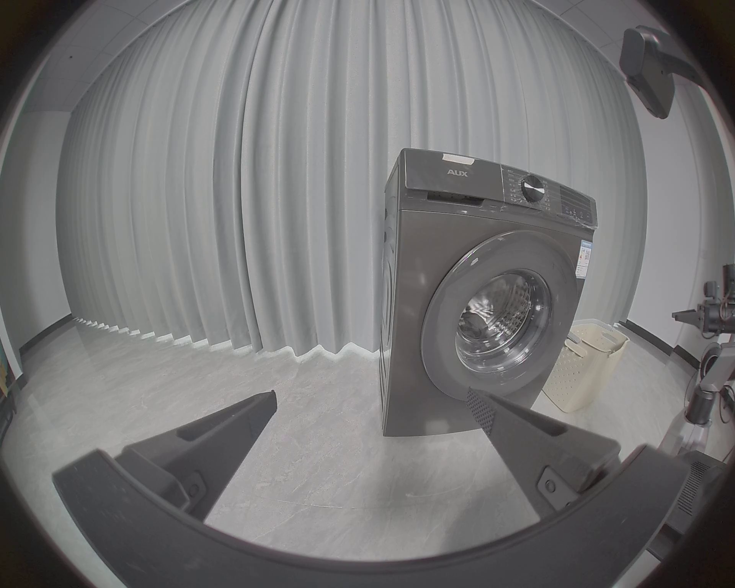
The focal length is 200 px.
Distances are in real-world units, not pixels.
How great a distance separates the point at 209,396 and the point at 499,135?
1.847 m

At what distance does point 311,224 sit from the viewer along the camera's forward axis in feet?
2.834

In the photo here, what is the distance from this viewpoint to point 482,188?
332mm

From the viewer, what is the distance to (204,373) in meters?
0.834

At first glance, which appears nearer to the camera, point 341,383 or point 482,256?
point 482,256

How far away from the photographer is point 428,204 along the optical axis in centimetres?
35.5

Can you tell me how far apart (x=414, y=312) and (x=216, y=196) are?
1.019m

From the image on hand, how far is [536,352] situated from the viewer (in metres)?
0.480

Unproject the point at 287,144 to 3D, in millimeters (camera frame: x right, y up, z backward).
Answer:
(-348, 656, -715)

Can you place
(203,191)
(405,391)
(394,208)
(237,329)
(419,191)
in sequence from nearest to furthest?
(419,191) → (394,208) → (405,391) → (203,191) → (237,329)

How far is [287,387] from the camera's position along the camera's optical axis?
0.828 metres

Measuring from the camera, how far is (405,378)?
19.56 inches

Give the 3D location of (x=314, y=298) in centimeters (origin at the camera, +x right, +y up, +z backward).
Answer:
(-26.3, -2.6, -99.5)

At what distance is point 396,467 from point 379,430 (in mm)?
154

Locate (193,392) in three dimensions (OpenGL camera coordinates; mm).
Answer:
(-831, -476, -701)

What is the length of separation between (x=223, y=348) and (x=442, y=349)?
4.104 ft

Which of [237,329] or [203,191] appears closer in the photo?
[203,191]

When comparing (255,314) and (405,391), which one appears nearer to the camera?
(405,391)

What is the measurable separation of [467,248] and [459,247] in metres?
0.018

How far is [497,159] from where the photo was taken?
0.725m

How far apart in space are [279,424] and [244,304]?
0.592m

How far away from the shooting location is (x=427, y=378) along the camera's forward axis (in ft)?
1.630

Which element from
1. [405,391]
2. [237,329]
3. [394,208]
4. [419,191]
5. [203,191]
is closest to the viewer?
[419,191]
